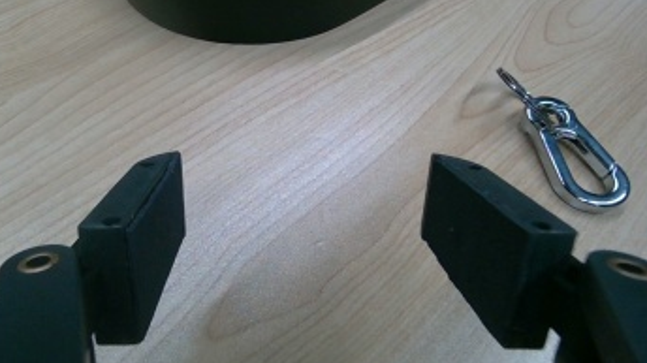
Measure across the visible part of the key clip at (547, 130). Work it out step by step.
True span ≈ 6.3 cm
Edges: (498, 71), (610, 206)
Span in the image = √((610 − 498)² + (206 − 71)²) = 175 px
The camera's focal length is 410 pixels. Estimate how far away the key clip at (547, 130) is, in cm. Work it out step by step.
Distance from the camera = focal length × true span ÷ span in the image = 410 × 6.3 ÷ 175 = 14.8 cm
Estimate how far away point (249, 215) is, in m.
0.140
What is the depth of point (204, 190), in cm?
14.5
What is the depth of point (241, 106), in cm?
17.0
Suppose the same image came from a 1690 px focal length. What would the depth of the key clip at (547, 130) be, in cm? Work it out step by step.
Distance from the camera = focal length × true span ÷ span in the image = 1690 × 6.3 ÷ 175 = 60.8 cm
